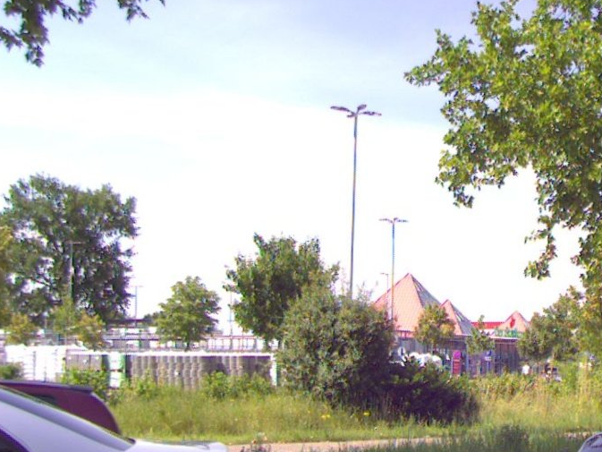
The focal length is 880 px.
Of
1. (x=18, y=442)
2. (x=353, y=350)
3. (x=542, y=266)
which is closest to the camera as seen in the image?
(x=18, y=442)

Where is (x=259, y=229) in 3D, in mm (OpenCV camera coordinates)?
(-1799, 204, 42726)

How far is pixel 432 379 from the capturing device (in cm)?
2054

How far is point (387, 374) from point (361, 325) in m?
1.27

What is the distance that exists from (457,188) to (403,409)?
6538 millimetres

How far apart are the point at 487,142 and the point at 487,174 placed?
1.65 feet

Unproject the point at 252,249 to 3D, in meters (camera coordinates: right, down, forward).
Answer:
(-2.11, 1.09, 42.29)

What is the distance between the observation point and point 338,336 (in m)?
20.6

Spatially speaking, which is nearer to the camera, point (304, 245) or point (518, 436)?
point (518, 436)

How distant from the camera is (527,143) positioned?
1371cm

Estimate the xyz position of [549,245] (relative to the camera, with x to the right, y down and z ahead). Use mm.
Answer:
(4109, 282, 14255)

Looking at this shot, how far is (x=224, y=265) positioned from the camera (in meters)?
41.8

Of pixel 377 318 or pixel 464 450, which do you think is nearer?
pixel 464 450

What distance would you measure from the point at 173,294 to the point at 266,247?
27.4 m

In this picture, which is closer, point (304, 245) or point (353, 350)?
point (353, 350)

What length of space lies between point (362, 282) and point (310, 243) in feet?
70.5

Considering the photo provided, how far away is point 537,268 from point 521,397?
8.74 metres

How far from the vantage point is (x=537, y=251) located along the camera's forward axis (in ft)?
47.1

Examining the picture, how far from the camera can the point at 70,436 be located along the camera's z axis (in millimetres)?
3875

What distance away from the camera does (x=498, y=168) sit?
46.3 ft

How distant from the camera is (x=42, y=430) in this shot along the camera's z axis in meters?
3.87

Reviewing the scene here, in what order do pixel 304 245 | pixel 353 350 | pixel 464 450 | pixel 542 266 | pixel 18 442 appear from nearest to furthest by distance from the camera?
pixel 18 442 < pixel 464 450 < pixel 542 266 < pixel 353 350 < pixel 304 245

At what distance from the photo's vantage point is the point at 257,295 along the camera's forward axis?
1644 inches
